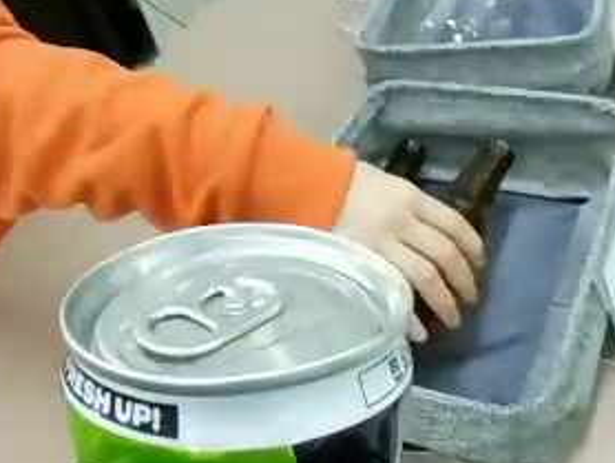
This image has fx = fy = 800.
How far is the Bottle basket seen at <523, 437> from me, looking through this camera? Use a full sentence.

From the lens, the Bottle basket seen at <523, 437> is about 17.4 in away.

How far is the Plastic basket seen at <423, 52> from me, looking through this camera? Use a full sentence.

From the lens, the Plastic basket seen at <423, 52> is about 26.2 in away.

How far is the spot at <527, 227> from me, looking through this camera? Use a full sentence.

From the lens, the spot at <527, 227> is about 24.2 in away.

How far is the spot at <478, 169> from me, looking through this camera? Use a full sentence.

From the lens, the spot at <478, 169> is about 23.6 in away.

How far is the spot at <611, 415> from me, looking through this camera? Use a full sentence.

From the lens, the spot at <611, 415> is about 19.5 in away.

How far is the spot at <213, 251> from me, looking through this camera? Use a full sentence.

From the lens, the spot at <213, 251> is about 4.9 in away.

